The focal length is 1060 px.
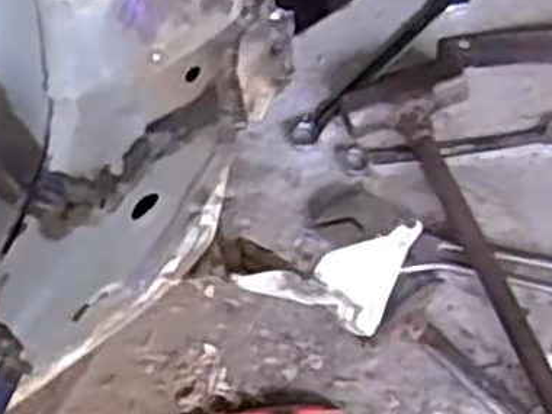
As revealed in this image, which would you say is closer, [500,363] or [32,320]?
[32,320]

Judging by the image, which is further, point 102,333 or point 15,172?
point 102,333

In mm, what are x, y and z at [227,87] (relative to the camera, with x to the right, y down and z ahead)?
(-25, -63, 563)

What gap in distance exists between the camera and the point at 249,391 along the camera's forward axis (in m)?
0.996

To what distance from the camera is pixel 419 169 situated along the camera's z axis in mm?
1098

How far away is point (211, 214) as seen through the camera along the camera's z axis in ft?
2.135

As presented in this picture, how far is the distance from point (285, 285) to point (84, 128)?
0.709ft

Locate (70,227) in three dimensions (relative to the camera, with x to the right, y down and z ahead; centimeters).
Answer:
(-10.4, 1.0, 55.1)

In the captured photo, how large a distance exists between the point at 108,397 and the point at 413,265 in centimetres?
31.6

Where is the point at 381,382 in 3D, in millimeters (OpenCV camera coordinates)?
(99, 165, 992)

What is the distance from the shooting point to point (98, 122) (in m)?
0.505

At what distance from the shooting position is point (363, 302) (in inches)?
27.61

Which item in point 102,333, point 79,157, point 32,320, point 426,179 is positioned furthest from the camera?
point 426,179

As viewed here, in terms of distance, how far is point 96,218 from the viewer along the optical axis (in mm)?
566

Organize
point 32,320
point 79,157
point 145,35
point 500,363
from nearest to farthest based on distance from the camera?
point 145,35, point 79,157, point 32,320, point 500,363

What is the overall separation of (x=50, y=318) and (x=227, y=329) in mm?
435

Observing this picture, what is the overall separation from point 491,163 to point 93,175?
63.9 cm

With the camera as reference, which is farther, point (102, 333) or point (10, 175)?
point (102, 333)

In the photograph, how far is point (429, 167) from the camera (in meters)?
1.088

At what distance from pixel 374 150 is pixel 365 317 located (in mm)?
429

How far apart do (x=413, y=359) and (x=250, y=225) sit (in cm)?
23.4

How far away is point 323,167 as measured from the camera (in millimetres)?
1111

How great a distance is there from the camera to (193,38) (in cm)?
48.0
